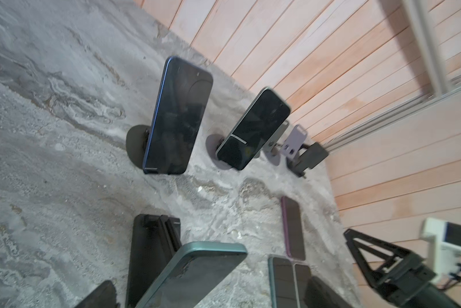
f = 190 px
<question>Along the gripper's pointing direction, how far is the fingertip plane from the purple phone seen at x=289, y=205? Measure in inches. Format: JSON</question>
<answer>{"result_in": 13.7}</answer>
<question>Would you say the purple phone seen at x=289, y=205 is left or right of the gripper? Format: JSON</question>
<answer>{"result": "right"}</answer>
